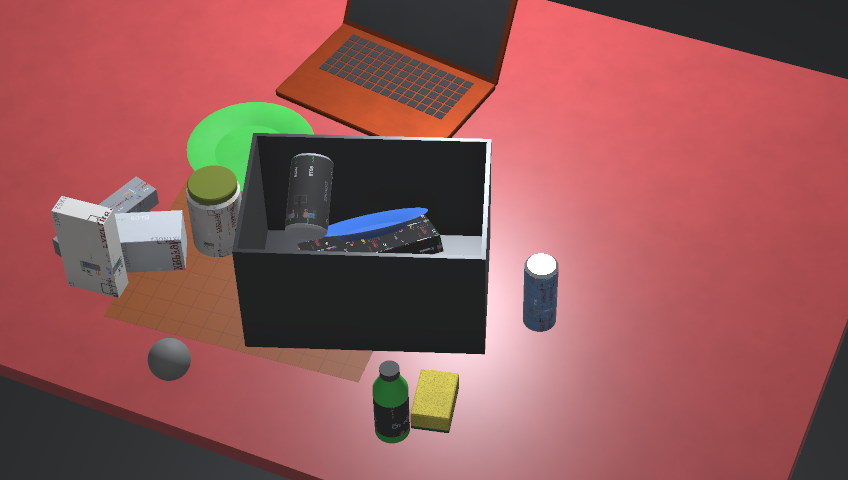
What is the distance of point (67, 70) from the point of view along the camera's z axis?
11.096ft

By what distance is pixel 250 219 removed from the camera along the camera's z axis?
2.887 metres

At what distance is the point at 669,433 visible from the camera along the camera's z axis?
278.4 cm

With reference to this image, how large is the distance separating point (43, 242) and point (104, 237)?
0.780 feet

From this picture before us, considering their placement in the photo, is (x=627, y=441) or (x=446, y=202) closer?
(x=627, y=441)

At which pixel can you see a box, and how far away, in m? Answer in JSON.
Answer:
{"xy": [152, 240], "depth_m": 2.980}

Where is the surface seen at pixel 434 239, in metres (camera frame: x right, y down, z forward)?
(0.016, -0.001, 2.871)

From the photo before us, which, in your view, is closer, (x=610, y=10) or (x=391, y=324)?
(x=391, y=324)

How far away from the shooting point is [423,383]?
9.230ft

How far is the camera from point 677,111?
3274 mm

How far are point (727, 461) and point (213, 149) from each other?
106.8 cm

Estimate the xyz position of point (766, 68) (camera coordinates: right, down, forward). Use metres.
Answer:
(0.623, -0.312, 3.349)

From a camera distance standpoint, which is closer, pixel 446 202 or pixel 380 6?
pixel 446 202

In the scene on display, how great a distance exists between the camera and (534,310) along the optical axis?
2.887 meters

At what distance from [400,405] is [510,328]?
0.293 meters

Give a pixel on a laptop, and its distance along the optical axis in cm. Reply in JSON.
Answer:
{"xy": [406, 66], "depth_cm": 335.2}

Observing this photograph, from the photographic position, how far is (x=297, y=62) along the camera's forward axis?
11.106 ft

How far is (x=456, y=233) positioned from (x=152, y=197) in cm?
52.0

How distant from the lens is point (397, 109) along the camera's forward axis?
10.743 ft
